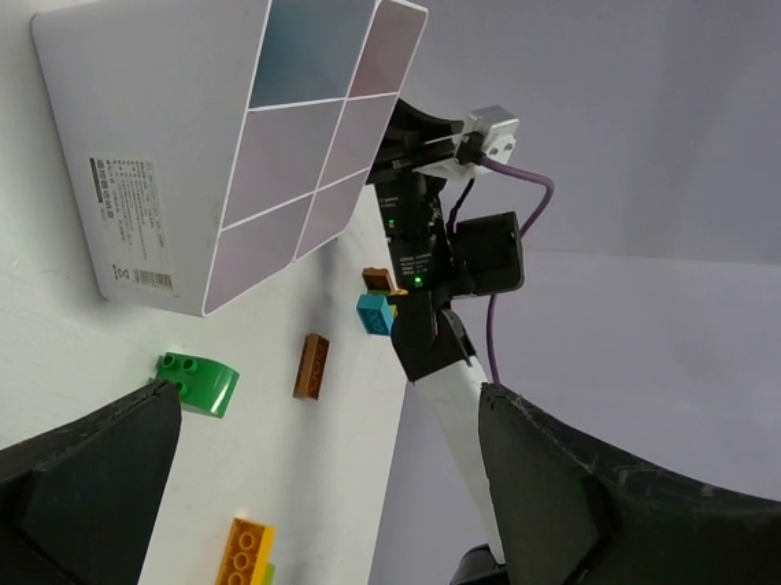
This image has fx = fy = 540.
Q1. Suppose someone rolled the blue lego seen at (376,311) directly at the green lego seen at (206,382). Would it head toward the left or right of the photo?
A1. left

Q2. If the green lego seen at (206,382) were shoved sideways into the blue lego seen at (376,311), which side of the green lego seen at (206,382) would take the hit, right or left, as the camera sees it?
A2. right

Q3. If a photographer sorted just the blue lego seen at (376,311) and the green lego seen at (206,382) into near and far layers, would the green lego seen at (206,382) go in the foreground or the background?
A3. the foreground

